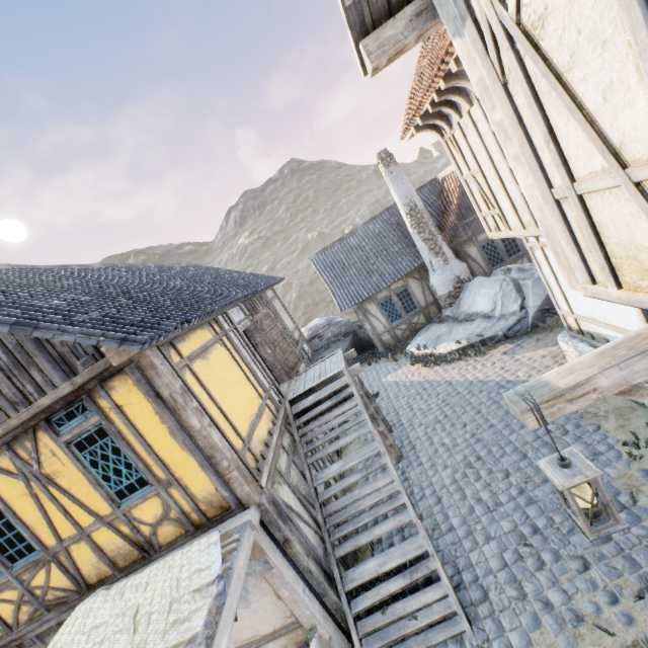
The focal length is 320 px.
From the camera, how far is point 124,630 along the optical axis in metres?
3.93

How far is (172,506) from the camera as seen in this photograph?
198 inches

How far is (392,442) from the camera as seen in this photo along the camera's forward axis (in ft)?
28.3

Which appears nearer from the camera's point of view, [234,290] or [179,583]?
[179,583]

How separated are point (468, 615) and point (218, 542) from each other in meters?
3.90

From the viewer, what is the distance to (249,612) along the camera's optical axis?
5.50 meters

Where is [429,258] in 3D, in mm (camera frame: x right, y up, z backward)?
(4666, 2880, -14289)

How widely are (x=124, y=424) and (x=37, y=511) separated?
2.12 metres

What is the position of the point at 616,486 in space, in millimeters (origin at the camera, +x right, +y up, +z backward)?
(4768, -2653, -5289)

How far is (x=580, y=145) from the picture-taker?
224 centimetres

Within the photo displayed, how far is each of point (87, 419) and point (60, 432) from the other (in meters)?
0.48

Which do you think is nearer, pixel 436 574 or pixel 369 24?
pixel 369 24

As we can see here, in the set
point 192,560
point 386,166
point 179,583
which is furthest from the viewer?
point 386,166

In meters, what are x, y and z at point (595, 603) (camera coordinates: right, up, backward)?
(3.54, -3.64, -4.21)

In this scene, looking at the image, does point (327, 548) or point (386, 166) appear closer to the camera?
point (327, 548)

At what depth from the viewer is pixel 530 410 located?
7.54ft

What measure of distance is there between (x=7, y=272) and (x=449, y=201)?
50.2ft

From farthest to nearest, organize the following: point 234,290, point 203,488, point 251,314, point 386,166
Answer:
1. point 386,166
2. point 251,314
3. point 234,290
4. point 203,488

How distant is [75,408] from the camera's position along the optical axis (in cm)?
474

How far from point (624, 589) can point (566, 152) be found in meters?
5.45

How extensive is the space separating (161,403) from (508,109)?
5250mm

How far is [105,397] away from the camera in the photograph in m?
4.67

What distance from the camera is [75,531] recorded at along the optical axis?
5.14 meters
